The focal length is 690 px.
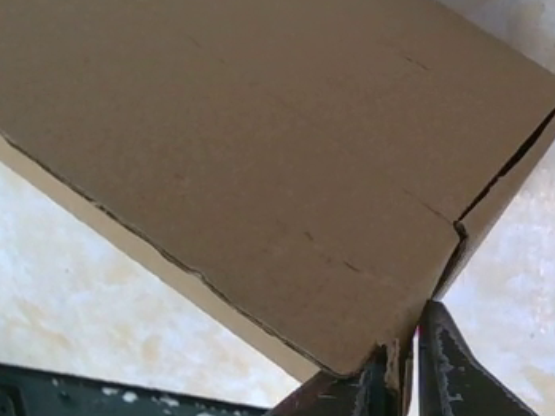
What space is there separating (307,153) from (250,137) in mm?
13

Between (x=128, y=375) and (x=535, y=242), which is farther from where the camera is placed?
(x=128, y=375)

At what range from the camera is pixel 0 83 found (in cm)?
15.8

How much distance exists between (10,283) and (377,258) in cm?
42.5

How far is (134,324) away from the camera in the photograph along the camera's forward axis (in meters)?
0.467

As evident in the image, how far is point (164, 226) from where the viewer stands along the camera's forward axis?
136 mm

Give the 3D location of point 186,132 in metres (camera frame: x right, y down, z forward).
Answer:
(-0.018, -0.016, 0.153)

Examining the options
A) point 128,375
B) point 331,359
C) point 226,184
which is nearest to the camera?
point 331,359

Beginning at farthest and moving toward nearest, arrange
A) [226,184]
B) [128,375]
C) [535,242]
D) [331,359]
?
1. [128,375]
2. [535,242]
3. [226,184]
4. [331,359]

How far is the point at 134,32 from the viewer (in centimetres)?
17.2

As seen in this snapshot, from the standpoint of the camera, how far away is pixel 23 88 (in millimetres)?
157

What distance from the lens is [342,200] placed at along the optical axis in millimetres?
147

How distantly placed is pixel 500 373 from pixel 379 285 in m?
0.247

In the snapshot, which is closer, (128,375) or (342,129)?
(342,129)

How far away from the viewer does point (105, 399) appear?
49.8 centimetres

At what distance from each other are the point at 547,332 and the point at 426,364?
257 mm

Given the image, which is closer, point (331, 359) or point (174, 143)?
point (331, 359)

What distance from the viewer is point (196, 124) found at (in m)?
0.155

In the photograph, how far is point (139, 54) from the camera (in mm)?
167

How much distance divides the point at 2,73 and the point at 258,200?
2.41 inches

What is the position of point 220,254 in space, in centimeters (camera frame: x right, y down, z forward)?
(-1.0, 0.9, 13.3)

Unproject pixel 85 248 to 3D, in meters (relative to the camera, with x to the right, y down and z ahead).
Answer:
(-0.117, 0.026, 0.467)
